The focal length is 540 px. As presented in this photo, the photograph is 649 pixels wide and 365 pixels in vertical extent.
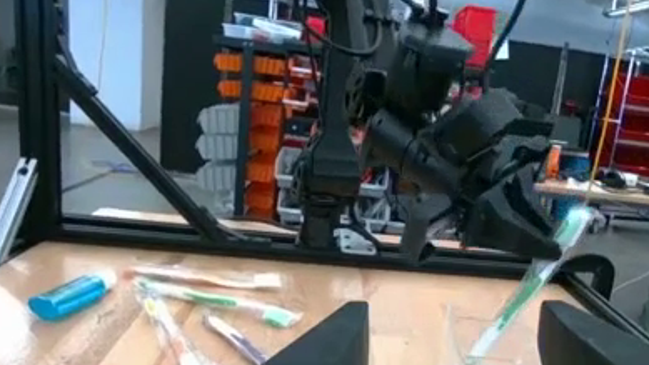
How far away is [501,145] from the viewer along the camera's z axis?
43.3 centimetres

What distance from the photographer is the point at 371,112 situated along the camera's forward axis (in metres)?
0.517

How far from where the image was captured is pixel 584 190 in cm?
219.8

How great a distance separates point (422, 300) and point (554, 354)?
58.7 centimetres

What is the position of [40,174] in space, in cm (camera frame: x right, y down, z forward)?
(-35.6, -0.8, 74.2)

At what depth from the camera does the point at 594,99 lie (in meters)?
4.520

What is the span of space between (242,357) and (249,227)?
0.365 meters

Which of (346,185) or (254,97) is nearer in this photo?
(346,185)

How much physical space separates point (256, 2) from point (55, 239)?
4.340 metres

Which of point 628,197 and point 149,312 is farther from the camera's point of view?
point 628,197

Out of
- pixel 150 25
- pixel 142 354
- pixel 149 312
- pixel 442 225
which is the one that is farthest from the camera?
pixel 150 25

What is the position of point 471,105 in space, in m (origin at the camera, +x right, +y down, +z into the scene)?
(0.117, -0.061, 0.421)

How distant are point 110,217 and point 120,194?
3.358 meters

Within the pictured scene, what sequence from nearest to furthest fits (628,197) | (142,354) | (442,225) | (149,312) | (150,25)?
(442,225) → (142,354) → (149,312) → (628,197) → (150,25)

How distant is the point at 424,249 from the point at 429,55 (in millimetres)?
156

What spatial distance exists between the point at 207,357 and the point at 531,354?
325 mm

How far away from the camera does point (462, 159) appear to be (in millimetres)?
435

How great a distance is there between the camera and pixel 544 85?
4.595 meters

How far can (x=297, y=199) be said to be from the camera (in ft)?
2.497

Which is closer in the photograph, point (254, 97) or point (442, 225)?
point (442, 225)

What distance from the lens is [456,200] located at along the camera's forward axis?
1.373 feet

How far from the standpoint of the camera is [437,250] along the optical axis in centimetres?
80.2

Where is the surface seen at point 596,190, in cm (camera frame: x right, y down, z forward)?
(119.1, 3.2, 222.5)
